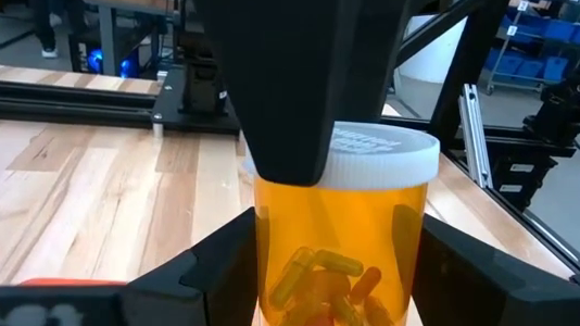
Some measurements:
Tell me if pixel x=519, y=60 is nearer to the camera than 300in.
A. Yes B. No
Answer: A
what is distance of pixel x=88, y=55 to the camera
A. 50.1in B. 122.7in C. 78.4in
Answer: C
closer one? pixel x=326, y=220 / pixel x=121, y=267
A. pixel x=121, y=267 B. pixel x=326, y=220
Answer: B
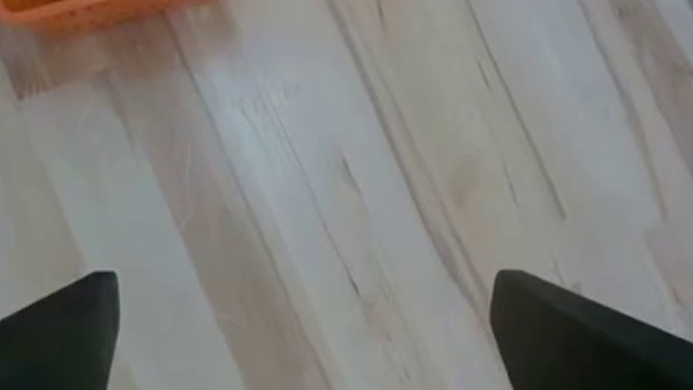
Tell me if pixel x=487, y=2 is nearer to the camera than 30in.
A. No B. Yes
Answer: B
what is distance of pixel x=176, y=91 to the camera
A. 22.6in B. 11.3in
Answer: B
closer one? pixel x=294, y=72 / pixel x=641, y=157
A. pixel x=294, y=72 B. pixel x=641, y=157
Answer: A
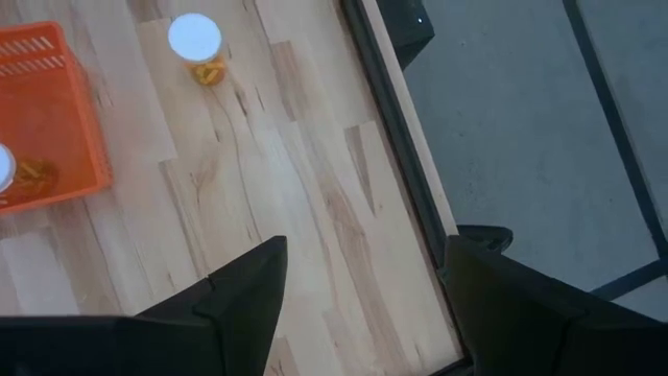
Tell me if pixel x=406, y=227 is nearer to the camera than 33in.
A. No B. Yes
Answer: B
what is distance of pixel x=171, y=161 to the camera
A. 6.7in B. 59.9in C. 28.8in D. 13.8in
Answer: D
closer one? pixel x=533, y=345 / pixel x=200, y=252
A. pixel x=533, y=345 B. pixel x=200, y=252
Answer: A
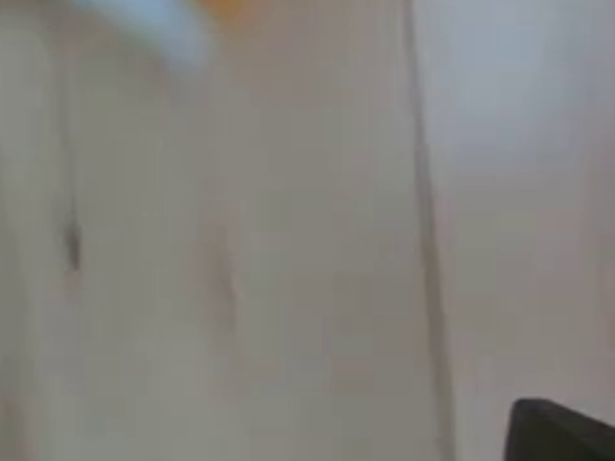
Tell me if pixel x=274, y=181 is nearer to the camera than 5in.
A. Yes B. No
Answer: B
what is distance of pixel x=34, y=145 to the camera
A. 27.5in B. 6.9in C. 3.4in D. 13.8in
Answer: B
